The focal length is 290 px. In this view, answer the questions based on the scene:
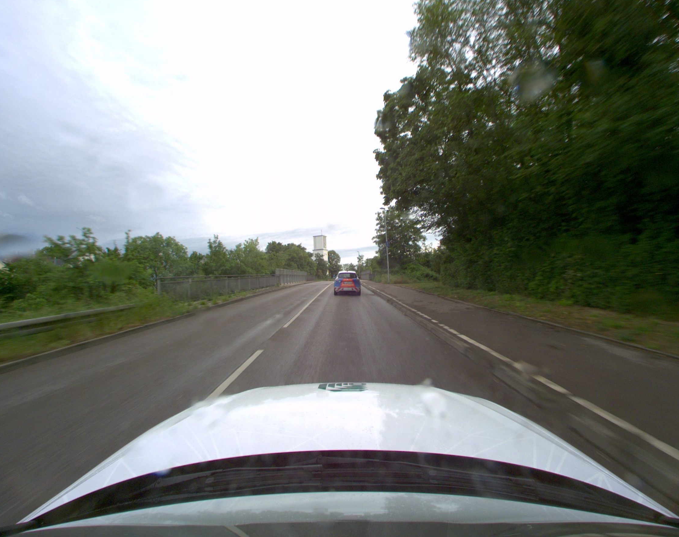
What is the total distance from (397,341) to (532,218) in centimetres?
770

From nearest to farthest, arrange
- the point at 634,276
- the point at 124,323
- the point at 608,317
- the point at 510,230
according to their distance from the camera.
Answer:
the point at 608,317
the point at 634,276
the point at 124,323
the point at 510,230

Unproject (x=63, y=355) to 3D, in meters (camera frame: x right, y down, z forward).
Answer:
(-5.33, 1.65, 5.63)

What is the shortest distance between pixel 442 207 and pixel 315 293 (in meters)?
9.47

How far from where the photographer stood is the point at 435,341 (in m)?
6.30

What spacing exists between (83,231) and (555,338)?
16.3 m

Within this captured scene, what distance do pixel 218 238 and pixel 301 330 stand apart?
43097 millimetres

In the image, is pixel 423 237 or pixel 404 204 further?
pixel 423 237

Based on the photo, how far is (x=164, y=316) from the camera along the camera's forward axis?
30.7 feet

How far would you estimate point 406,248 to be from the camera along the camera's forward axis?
40181mm

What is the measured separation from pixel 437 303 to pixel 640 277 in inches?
232

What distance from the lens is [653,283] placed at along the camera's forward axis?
6198 mm

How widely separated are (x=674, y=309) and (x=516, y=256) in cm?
531

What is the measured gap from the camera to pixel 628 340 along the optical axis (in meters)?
4.85

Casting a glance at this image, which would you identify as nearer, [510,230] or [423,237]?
[510,230]

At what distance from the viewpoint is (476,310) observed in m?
9.15

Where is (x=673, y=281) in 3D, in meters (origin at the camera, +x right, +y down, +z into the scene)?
(6.59, 0.26, 5.83)

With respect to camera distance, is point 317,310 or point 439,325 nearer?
point 439,325

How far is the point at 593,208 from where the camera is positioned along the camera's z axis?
7.46 metres

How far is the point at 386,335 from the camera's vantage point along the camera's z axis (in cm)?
686

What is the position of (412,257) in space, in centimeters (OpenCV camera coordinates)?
(1079, -161, 4356)

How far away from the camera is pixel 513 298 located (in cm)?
1031

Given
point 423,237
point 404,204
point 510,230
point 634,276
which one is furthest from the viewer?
point 423,237
